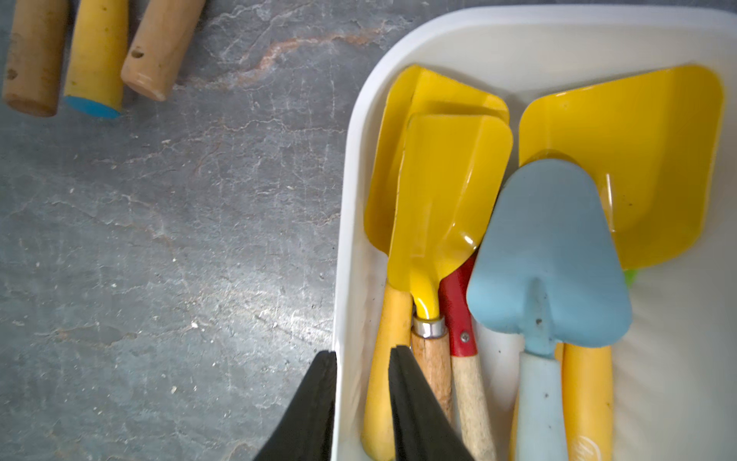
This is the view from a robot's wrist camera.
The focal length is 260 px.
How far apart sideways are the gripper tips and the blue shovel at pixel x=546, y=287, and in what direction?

right by 9.9 centimetres

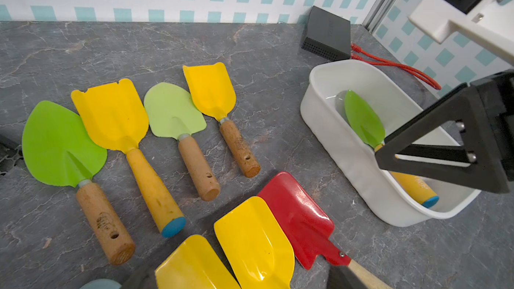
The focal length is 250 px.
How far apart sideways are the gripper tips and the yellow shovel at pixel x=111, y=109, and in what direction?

left by 15.8 centimetres

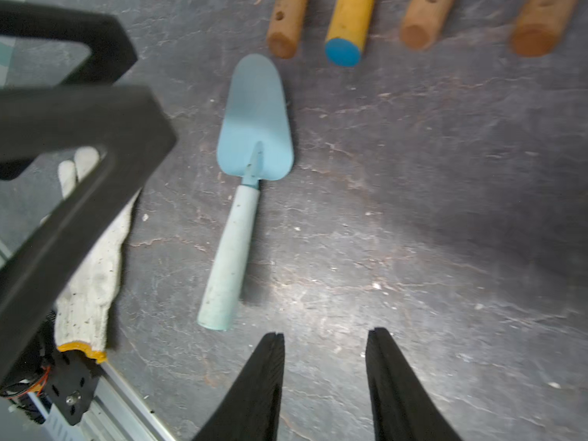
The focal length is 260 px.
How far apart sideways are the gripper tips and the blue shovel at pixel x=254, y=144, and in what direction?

left by 6.0 centimetres

